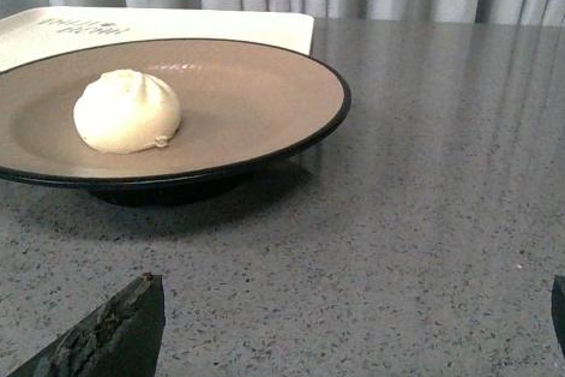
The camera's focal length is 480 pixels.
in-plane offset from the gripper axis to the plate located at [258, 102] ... Left by 0.043 meters and down by 0.048 meters.
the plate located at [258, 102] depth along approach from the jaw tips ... 0.234 meters.
